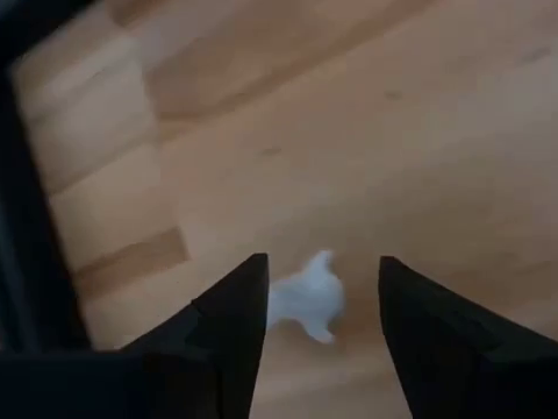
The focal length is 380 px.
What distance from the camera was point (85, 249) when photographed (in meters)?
0.14

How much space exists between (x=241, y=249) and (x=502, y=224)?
77 mm

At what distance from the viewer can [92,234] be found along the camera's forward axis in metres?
0.14

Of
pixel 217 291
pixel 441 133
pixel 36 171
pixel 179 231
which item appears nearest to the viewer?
pixel 217 291

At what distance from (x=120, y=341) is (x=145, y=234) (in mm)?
41

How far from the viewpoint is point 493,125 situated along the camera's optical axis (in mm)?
100

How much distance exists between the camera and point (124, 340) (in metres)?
0.14

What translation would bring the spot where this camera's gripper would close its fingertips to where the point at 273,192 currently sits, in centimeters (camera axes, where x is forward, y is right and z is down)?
(1.1, -1.6, -2.5)

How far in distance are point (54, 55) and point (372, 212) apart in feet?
0.45

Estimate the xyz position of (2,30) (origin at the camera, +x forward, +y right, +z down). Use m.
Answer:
(0.150, -0.107, -0.070)

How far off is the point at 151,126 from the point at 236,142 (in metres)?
0.03

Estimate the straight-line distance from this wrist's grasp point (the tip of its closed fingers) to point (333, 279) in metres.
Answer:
0.005

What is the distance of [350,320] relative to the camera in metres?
0.11

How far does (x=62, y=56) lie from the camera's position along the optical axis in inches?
5.87

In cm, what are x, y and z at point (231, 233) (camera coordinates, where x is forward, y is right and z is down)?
(12.4, -1.5, 0.8)

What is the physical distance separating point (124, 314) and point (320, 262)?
0.07 meters

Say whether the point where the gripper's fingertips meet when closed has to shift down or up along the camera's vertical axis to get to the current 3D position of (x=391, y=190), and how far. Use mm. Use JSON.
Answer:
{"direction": "up", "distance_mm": 26}

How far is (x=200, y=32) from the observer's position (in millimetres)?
129

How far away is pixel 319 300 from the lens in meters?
0.11

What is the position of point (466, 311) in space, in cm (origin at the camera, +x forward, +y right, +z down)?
(7.0, 3.6, 2.0)

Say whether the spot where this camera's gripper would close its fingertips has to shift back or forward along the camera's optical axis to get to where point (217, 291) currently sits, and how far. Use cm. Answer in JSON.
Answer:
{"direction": "back", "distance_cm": 2.8}

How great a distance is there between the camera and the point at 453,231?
0.10 m

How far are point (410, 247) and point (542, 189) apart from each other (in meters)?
0.04

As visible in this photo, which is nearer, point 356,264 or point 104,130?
point 356,264

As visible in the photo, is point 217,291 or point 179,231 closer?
point 217,291

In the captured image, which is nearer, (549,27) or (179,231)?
(549,27)

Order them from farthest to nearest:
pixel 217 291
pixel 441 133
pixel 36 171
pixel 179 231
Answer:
pixel 36 171 → pixel 179 231 → pixel 441 133 → pixel 217 291
